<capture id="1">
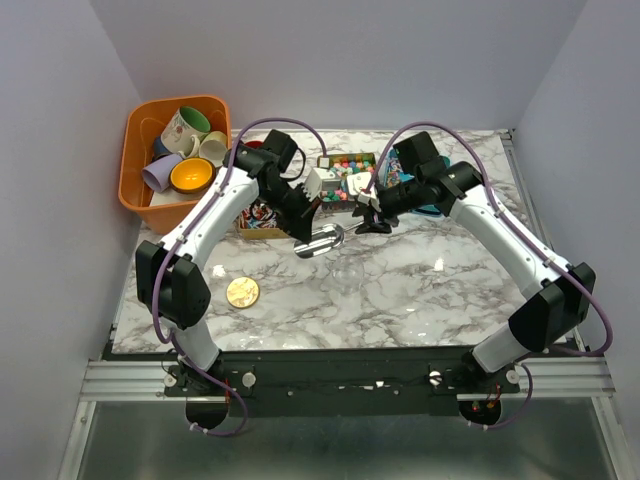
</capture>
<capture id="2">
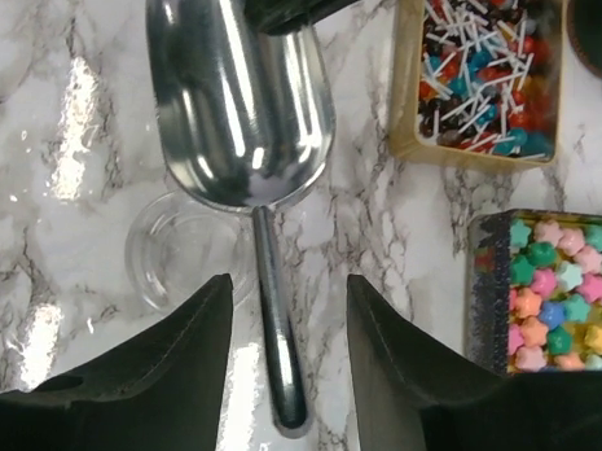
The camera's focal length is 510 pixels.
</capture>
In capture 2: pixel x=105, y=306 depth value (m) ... 0.353
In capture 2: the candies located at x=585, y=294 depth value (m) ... 0.405
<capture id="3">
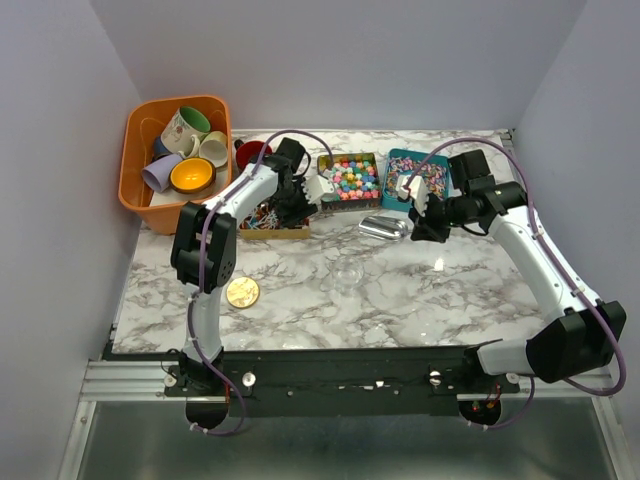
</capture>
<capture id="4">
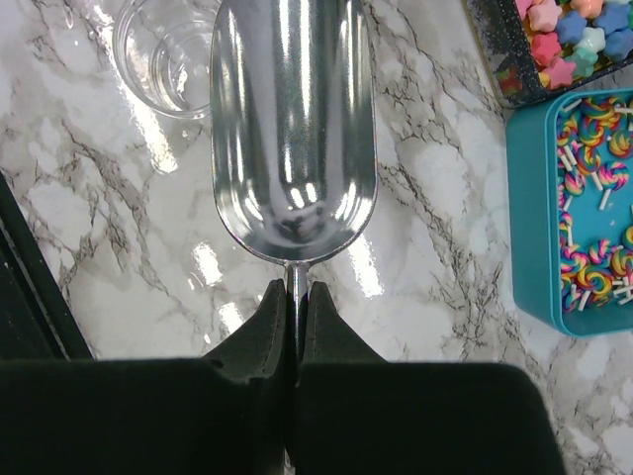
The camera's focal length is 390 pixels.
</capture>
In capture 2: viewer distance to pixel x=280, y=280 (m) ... 0.145
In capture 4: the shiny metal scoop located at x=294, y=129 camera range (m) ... 0.119
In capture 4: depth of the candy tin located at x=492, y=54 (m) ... 0.300
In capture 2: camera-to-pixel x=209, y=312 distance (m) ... 0.115
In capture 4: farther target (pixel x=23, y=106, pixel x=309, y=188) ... pixel x=23, y=106
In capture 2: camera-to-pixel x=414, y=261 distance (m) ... 0.398
